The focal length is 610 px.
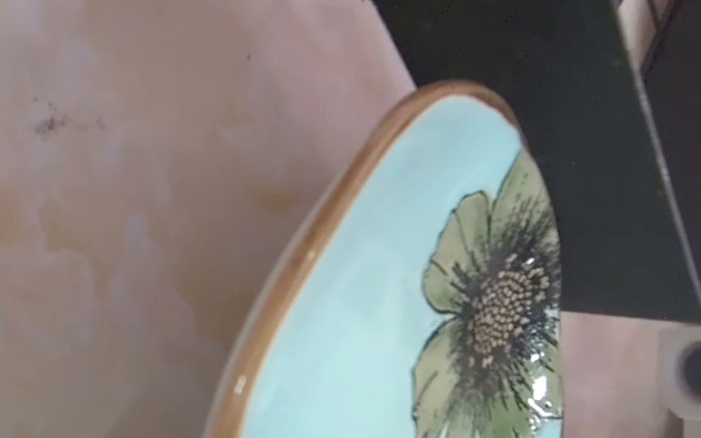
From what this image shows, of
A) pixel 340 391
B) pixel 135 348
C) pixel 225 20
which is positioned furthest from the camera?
pixel 225 20

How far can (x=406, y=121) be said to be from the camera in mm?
111

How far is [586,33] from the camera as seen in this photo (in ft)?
0.50

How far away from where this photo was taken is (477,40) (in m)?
0.16

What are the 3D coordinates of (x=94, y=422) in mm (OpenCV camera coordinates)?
(-59, 44, 129)

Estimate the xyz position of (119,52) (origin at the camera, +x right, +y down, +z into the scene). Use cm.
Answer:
(-5.3, -3.6, 13.4)

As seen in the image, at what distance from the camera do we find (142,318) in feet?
0.46

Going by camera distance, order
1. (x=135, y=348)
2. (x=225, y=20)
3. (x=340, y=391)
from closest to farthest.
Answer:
(x=340, y=391), (x=135, y=348), (x=225, y=20)

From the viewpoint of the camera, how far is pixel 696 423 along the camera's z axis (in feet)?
0.85

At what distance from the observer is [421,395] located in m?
0.15

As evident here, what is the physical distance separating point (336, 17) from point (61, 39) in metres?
0.09

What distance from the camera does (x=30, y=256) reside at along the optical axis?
117mm

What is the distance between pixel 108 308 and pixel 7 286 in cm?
2.5

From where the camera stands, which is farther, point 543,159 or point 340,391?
point 543,159

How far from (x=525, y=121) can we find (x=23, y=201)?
124 millimetres

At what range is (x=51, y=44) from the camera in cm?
12.1

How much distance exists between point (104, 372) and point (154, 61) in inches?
2.77

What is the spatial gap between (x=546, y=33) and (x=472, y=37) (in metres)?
0.02

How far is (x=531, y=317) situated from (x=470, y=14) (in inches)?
3.24

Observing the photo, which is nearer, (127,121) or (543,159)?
(127,121)

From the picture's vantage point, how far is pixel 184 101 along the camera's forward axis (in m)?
0.15

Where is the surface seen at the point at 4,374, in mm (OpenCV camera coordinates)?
(-72, 30, 113)
